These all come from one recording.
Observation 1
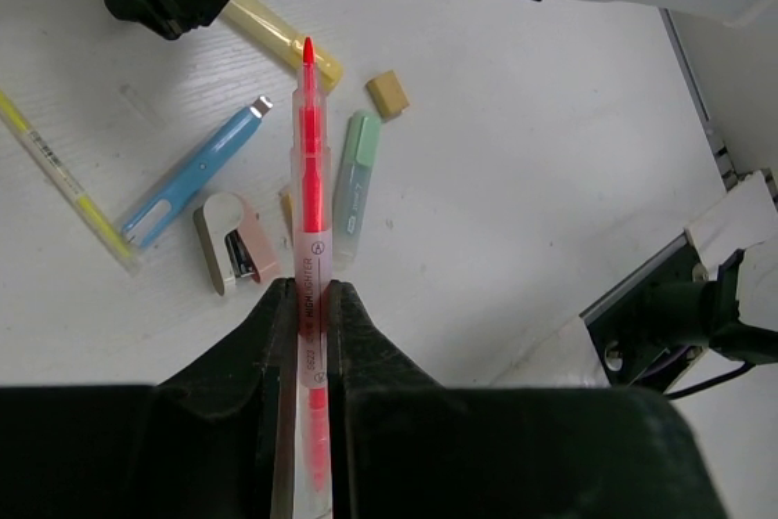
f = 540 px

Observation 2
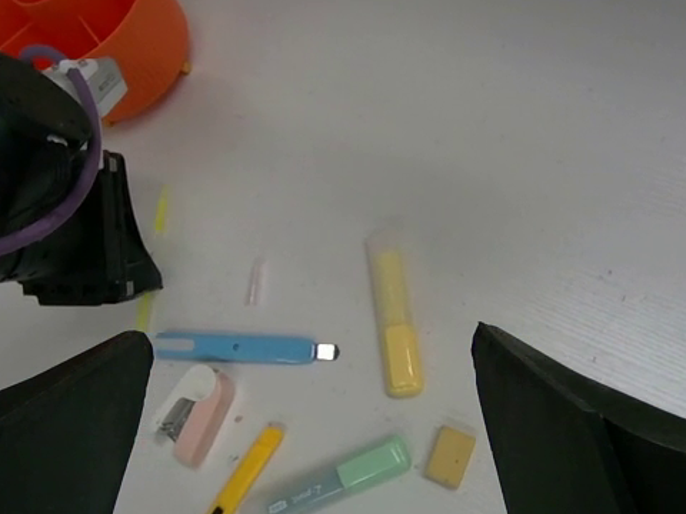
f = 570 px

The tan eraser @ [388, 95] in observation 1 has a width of 27 millimeters.
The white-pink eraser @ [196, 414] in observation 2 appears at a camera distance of 389 millimeters.
